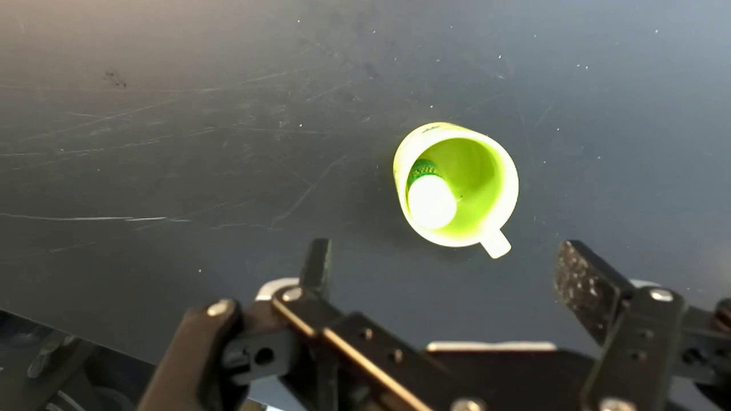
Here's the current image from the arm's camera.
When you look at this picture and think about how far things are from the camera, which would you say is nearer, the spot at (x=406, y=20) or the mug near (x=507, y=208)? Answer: The mug near (x=507, y=208), I think.
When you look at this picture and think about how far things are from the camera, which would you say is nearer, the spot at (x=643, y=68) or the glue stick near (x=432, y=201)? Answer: The glue stick near (x=432, y=201), I think.
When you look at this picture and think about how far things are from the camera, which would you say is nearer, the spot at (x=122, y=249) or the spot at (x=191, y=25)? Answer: The spot at (x=191, y=25), I think.
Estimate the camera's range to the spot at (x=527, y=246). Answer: The camera is 420 millimeters from the spot at (x=527, y=246).
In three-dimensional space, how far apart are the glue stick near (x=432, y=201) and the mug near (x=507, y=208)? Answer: Looks like 64 millimeters.
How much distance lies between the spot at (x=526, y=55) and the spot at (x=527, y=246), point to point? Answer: Estimated: 182 millimeters.
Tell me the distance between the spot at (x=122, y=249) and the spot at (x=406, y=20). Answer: roughly 351 millimeters
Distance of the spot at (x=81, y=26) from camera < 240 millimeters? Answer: no
